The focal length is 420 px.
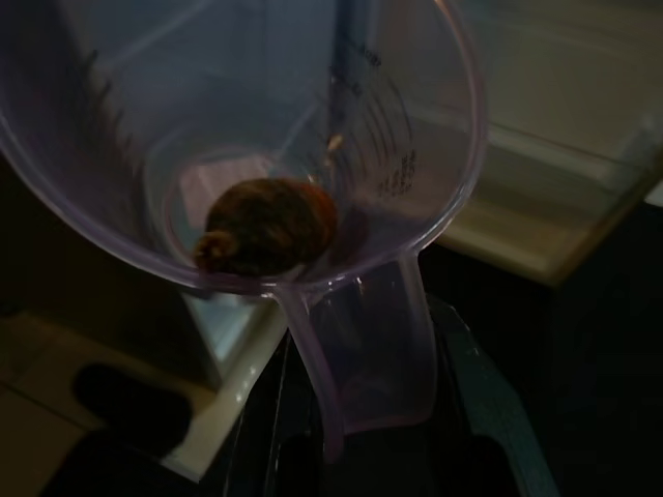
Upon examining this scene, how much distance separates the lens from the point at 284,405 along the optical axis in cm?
6.7

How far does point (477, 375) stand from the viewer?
70 mm

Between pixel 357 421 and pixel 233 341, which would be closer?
pixel 357 421

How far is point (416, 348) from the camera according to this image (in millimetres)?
77

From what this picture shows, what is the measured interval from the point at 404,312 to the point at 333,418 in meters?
0.022

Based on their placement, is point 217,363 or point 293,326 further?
point 217,363

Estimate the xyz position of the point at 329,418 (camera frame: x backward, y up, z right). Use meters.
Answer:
(-0.071, -0.030, 0.000)

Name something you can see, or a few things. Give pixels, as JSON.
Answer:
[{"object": "jug", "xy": [258, 134]}]

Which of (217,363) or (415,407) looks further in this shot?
(217,363)

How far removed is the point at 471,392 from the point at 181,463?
0.628m

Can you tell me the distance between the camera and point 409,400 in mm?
78

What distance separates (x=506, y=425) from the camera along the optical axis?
6.5 centimetres

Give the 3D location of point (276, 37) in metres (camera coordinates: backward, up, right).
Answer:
(-0.150, 0.074, -0.020)

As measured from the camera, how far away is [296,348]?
7.4 centimetres

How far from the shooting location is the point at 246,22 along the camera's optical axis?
14.8cm

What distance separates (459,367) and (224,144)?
130mm

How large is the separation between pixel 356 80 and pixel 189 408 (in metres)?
0.609

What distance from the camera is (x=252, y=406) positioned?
0.222 ft
